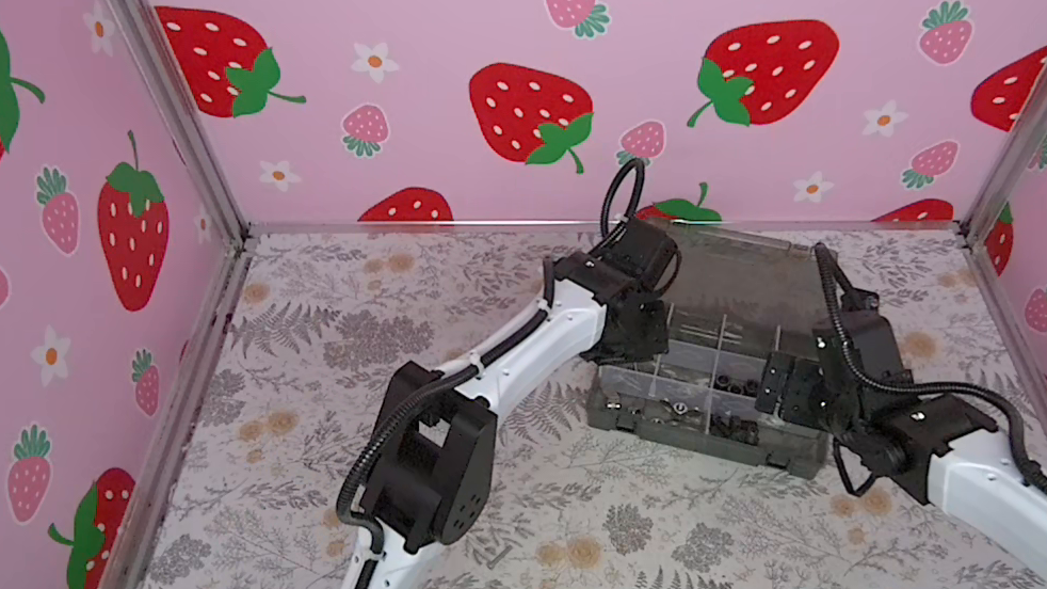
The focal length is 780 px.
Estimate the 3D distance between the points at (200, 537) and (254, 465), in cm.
10.1
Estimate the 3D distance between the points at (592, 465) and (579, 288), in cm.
33.1
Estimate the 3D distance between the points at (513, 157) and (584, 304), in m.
0.517
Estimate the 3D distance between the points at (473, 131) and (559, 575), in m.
0.627
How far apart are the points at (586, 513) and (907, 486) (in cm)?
42.1
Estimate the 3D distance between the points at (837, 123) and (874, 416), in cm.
61.0
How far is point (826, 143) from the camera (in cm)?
116.2
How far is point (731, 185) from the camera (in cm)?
121.4
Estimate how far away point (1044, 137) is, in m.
1.107
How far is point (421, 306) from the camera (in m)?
1.141
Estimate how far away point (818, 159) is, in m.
1.187
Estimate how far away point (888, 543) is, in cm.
91.2
